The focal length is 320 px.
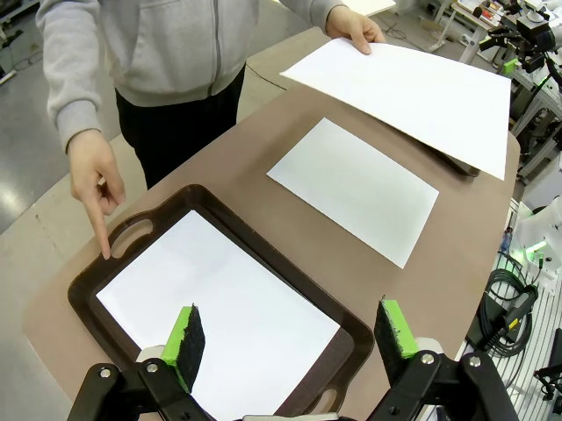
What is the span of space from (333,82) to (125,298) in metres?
0.436

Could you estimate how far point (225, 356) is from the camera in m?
0.406

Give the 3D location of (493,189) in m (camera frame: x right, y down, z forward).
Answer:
(0.521, -0.052, 0.646)

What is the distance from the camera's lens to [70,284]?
0.399m

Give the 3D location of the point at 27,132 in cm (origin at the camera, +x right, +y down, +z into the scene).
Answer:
(-171.1, -53.5, 162.2)

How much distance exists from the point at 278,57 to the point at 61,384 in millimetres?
2393

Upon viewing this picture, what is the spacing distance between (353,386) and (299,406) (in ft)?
0.285

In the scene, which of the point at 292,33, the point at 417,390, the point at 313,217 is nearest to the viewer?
the point at 417,390

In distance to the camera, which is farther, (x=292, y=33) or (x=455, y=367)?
(x=292, y=33)

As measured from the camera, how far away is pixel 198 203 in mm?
515

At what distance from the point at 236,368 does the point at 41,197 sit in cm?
164.5

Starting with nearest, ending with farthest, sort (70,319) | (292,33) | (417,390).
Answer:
(417,390) < (70,319) < (292,33)

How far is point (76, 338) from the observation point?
0.384 metres

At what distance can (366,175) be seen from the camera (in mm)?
604

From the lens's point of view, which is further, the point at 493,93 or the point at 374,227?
the point at 374,227

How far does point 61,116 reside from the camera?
346 mm

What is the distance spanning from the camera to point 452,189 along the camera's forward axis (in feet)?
2.042

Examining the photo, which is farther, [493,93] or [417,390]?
[493,93]

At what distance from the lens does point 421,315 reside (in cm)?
47.5

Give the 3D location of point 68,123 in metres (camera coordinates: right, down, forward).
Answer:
(-0.279, -0.117, 0.344)

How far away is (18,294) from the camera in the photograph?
3.764 feet

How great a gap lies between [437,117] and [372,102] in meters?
0.086

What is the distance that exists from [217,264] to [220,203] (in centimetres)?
9.8
